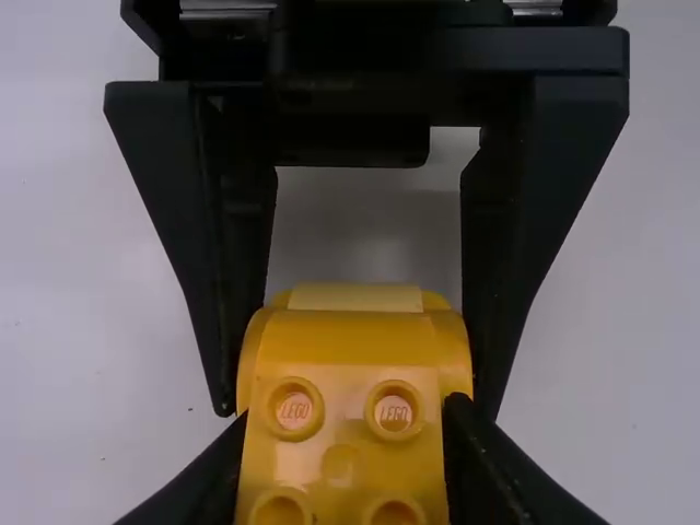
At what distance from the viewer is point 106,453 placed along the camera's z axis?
12.0cm

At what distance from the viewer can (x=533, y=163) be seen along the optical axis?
0.081 meters

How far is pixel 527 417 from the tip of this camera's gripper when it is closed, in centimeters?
5.6

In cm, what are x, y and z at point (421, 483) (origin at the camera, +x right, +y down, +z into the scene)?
(1.1, 3.8, 7.3)

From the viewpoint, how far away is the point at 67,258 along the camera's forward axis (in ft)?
0.490

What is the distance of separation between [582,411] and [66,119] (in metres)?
0.224

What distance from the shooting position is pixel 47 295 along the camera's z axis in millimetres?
143

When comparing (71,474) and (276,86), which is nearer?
(276,86)

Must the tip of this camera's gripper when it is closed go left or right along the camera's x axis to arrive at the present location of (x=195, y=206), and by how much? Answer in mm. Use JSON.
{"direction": "left", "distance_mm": 35}

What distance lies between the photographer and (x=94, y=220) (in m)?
0.157

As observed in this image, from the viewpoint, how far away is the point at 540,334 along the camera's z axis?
13.3 cm

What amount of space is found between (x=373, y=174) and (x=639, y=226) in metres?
0.097

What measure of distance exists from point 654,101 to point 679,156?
0.030m

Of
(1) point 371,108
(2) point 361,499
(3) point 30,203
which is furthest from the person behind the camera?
(3) point 30,203

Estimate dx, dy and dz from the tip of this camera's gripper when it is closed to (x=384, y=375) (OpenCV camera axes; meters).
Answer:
(0.004, -0.014, -0.015)

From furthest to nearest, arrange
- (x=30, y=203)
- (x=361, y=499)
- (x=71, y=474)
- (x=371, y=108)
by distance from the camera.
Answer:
(x=30, y=203) → (x=71, y=474) → (x=371, y=108) → (x=361, y=499)

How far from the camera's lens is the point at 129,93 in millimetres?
82

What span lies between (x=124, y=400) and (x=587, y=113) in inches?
5.52

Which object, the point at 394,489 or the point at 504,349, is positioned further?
the point at 504,349

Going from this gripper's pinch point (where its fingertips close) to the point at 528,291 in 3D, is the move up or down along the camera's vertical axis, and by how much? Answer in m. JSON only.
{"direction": "up", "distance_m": 0.029}

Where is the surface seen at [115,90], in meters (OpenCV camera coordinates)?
(-0.048, -0.034, 0.083)

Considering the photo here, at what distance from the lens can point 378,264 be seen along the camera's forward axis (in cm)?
14.6

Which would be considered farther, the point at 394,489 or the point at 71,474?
the point at 71,474

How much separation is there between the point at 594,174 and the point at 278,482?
0.079 meters

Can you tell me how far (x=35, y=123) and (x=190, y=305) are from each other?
14.8 centimetres

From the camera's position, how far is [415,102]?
0.091 meters

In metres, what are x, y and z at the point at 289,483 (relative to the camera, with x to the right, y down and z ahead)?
(-0.011, 0.036, 0.069)
